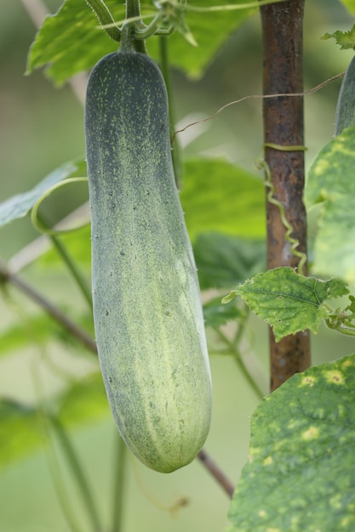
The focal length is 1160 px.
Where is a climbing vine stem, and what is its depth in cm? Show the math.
Location: (279, 203)
Opposite edges: (269, 142), (301, 274)
Apparent size = sqrt((301 - 269)^2 + (274 - 142)^2) = 136 px
True size ≈ 6.9 cm
Distance from the camera = focal length * true size / apparent size = 1160 * 6.9 / 136 = 58.9 cm
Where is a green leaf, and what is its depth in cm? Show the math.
Location: (289, 299)
Opposite edges: (227, 296), (346, 293)
Apparent size = sqrt((346 - 227)^2 + (296 - 293)^2) = 119 px
True size ≈ 5.4 cm
Distance from the camera = focal length * true size / apparent size = 1160 * 5.4 / 119 = 52.6 cm
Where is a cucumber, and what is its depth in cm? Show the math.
Location: (143, 268)
Opposite edges: (119, 51), (167, 469)
Apparent size = sqrt((167 - 119)^2 + (469 - 51)^2) = 421 px
True size ≈ 19.9 cm
Distance from the camera = focal length * true size / apparent size = 1160 * 19.9 / 421 = 54.8 cm
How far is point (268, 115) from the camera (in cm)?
58.4
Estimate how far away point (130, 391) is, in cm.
53.8
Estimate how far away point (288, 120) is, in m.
0.580
